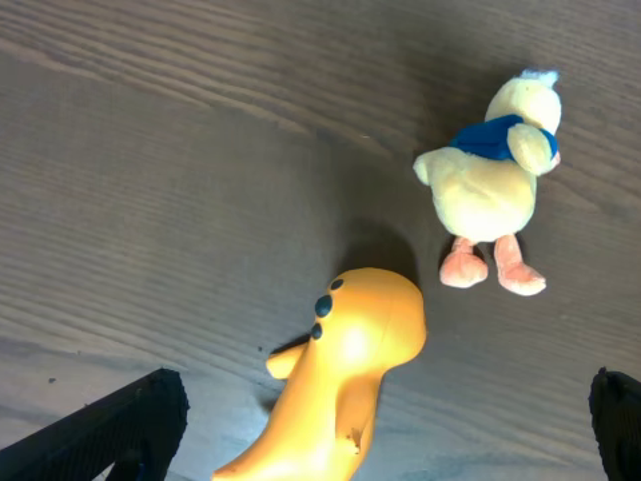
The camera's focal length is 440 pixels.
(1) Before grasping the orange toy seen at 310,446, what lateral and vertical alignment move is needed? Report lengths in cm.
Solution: 4 centimetres left, then 12 centimetres down
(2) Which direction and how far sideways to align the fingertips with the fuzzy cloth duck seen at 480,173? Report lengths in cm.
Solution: 6 centimetres right
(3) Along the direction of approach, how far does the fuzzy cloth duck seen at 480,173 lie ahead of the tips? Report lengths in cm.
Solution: 18 centimetres
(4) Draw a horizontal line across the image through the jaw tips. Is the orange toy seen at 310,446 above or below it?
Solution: below
